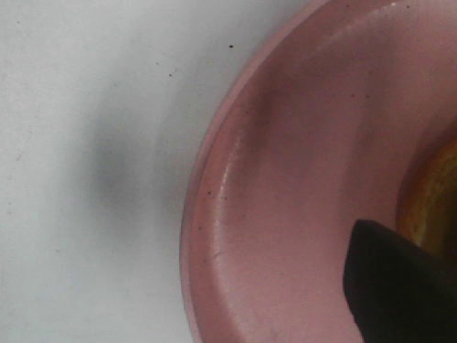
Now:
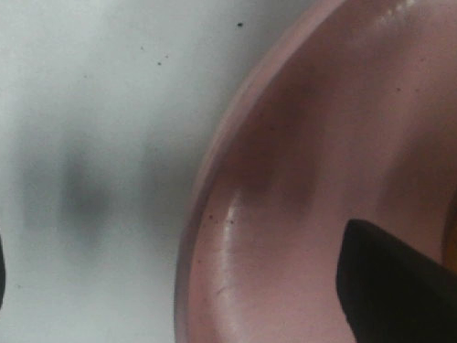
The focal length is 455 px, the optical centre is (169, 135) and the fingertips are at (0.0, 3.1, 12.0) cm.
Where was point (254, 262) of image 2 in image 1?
[244, 232]
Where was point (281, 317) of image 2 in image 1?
[266, 280]
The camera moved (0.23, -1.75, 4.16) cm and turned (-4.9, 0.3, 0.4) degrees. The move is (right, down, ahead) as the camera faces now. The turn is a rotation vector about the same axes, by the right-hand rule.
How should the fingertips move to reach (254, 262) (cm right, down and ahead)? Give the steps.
Match in image 1: (244, 232)
Lens distortion: small
With the camera's turn undone = (244, 232) rotated by (4.9, -0.3, -0.4) degrees = (241, 191)
Shift in y = 191 - 262 = -71 px
Pixels from centre = 191 - 135 = 56 px
Depth = (focal length × move down - pixels from centre × move ahead) / shift = (455 × (-1.75) - 56 × 4.16) / (-71) = (-796.25 - 232.96) / (-71) = -1029.21 / (-71) = 14.5 cm
Right of the camera = (x - centre x) × depth / focal length = (254 - 169) × 14.5 / 455 = 2.7 cm
Down from the camera = (y - centre y) × depth / focal length = (262 - 135) × 14.5 / 455 = 4.0 cm
From the fingertips = (right, down, depth) - fingertips = (2.7, 4.0, 14.5) - (0.0, 3.1, 12.0) = (2.7, 0.9, 2.5) cm
Between the fingers? no
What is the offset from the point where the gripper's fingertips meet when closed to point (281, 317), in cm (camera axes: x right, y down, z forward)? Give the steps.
Match in image 1: (266, 280)
Lens distortion: small
With the camera's turn undone = (266, 280) rotated by (4.9, -0.3, -0.4) degrees = (262, 237)
Shift in y = 237 - 317 = -80 px
Pixels from centre = 237 - 135 = 102 px
Depth = (focal length × move down - pixels from centre × move ahead) / shift = (455 × (-1.75) - 102 × 4.16) / (-80) = (-796.25 - 424.32) / (-80) = -1220.57 / (-80) = 15.3 cm
Right of the camera = (x - centre x) × depth / focal length = (281 - 169) × 15.3 / 455 = 3.8 cm
Down from the camera = (y - centre y) × depth / focal length = (317 - 135) × 15.3 / 455 = 6.1 cm
From the fingertips = (right, down, depth) - fingertips = (3.8, 6.1, 15.3) - (0.0, 3.1, 12.0) = (3.8, 3.0, 3.3) cm
Between the fingers? no
